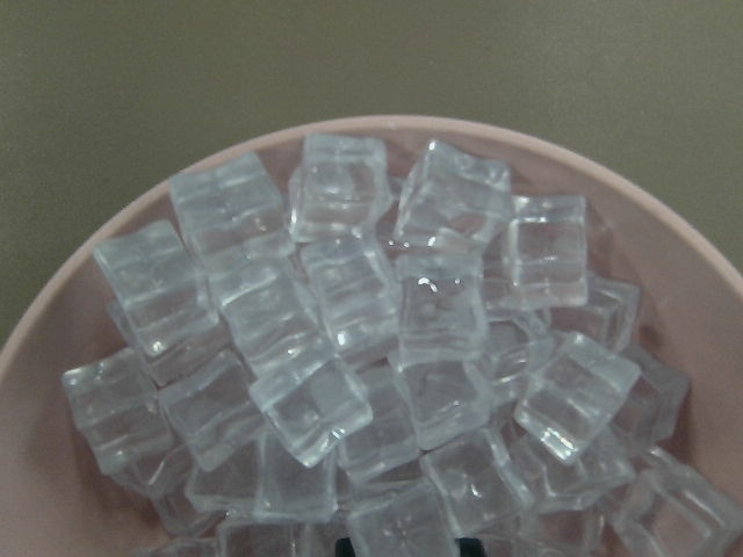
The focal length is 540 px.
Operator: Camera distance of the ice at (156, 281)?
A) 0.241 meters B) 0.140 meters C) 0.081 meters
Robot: B
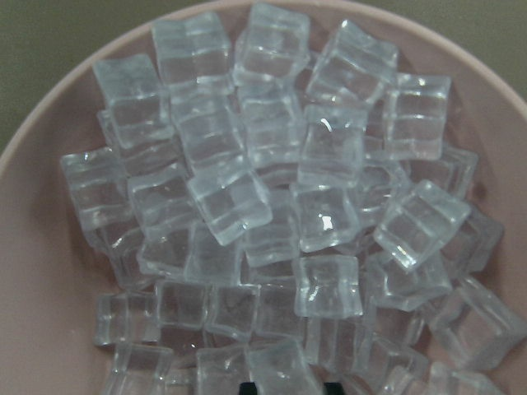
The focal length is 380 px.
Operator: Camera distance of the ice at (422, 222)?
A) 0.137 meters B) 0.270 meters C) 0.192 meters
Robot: A
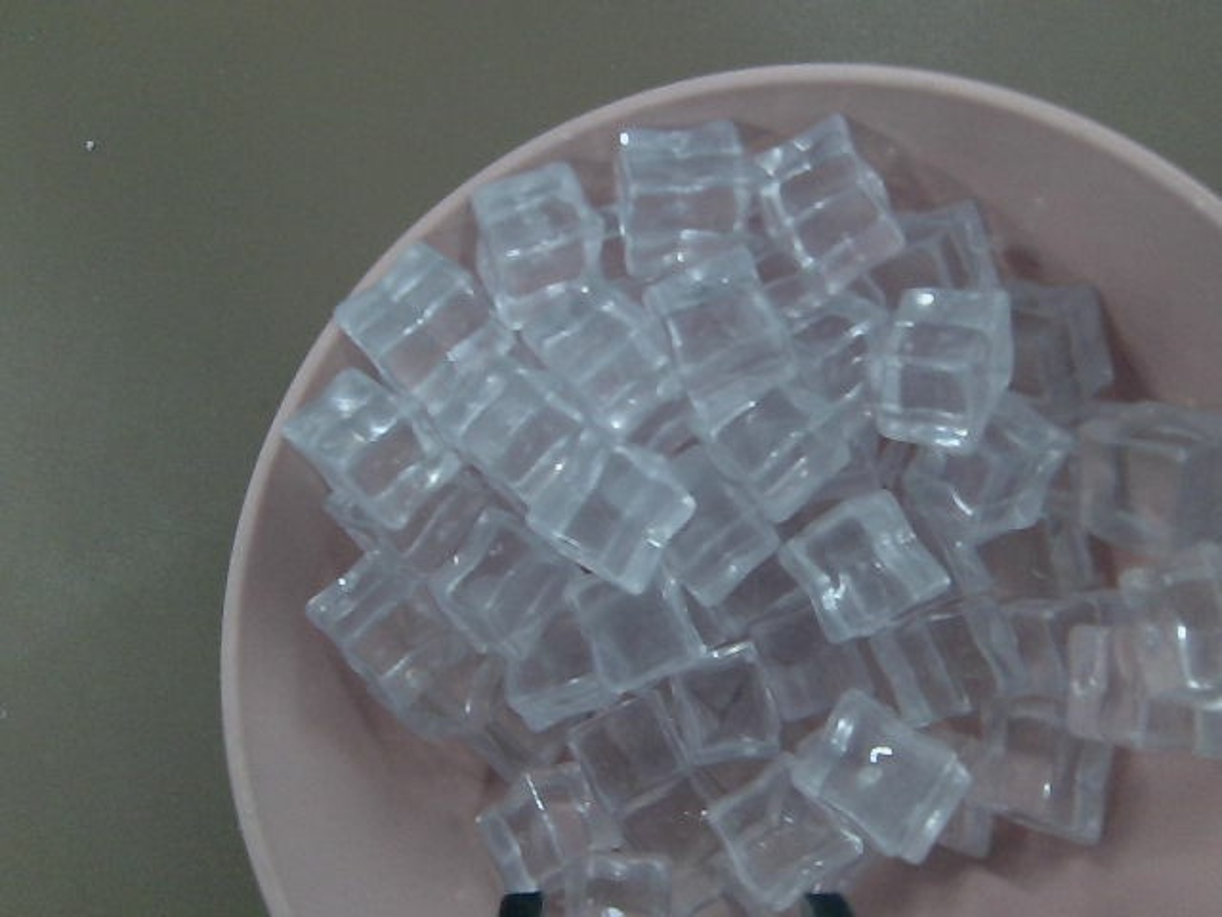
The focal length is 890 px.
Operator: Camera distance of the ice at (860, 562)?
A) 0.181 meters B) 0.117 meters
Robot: A
